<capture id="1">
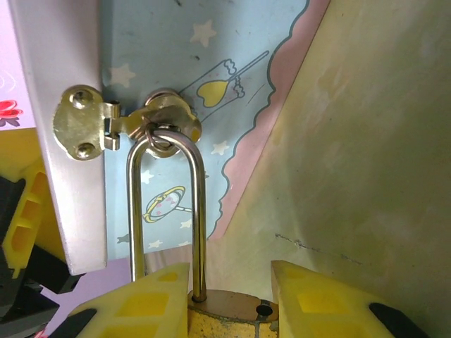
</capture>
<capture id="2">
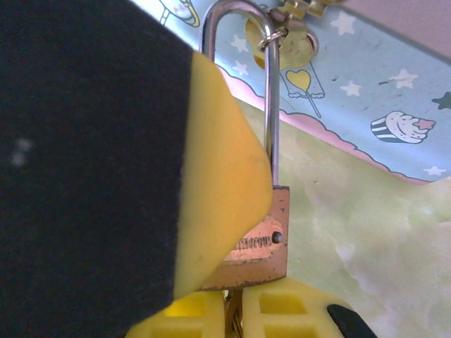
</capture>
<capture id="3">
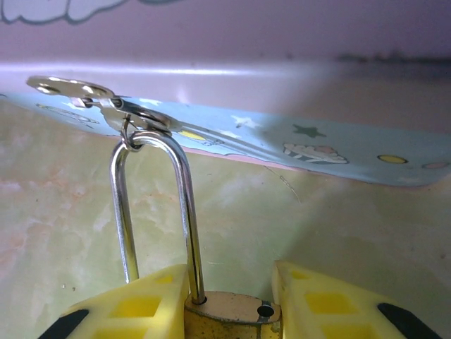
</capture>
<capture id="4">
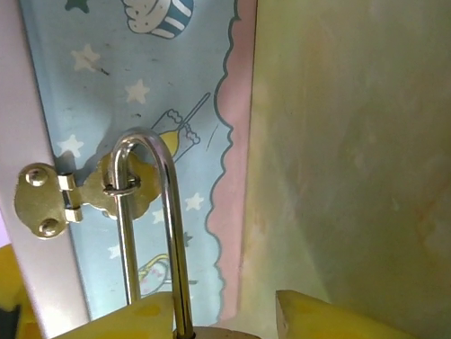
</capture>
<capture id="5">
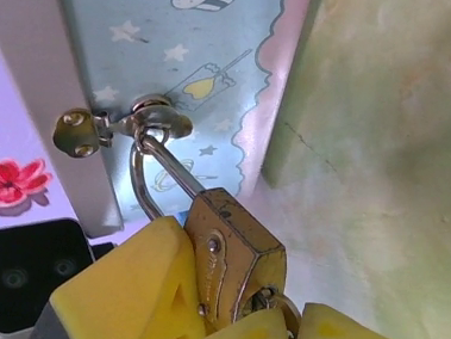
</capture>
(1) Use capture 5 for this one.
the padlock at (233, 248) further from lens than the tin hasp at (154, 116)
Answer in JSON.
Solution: {"value": false}
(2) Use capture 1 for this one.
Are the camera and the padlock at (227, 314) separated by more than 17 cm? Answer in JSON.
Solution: {"value": false}
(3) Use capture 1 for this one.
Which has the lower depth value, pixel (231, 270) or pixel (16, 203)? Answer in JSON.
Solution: {"value": "pixel (16, 203)"}
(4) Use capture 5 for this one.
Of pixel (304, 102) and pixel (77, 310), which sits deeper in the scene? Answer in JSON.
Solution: {"value": "pixel (304, 102)"}
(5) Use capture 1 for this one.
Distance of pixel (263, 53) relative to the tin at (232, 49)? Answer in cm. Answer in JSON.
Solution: {"value_cm": 1.0}
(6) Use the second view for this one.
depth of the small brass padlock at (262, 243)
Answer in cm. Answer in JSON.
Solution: {"value_cm": 6.9}
